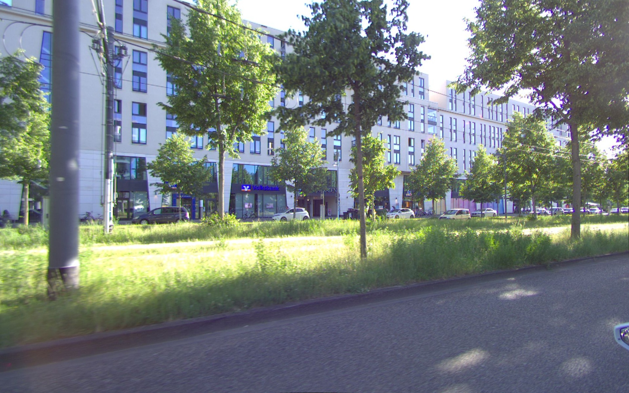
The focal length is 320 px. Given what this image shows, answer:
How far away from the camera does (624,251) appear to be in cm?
1013

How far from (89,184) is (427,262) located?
125 ft

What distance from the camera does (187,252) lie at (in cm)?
882

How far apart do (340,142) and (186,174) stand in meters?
29.6

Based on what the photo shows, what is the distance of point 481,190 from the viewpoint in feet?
146

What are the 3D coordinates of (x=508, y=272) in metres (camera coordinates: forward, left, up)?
(6.91, -4.10, -1.52)

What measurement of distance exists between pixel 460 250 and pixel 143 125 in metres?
38.6

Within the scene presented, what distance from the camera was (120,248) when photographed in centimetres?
921

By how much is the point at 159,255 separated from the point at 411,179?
3728 cm

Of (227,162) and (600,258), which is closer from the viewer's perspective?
(600,258)

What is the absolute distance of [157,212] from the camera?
26976 millimetres

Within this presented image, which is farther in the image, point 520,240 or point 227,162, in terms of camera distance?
point 227,162

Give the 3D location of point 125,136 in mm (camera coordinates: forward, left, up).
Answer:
(35632, 21163, 6663)

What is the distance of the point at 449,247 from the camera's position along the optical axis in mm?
6461

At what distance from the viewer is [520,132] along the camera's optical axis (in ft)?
105

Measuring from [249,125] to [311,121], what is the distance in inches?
480

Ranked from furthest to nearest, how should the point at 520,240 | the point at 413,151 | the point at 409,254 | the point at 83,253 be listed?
the point at 413,151, the point at 520,240, the point at 409,254, the point at 83,253

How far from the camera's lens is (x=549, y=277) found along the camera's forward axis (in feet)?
21.7

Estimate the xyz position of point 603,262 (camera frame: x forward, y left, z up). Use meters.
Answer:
(8.43, -7.49, -1.59)

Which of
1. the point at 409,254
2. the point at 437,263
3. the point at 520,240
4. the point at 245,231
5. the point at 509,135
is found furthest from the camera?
the point at 509,135

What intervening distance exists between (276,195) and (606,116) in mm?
36888

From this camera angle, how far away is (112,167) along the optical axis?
13748mm

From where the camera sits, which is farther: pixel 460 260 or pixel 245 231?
pixel 245 231
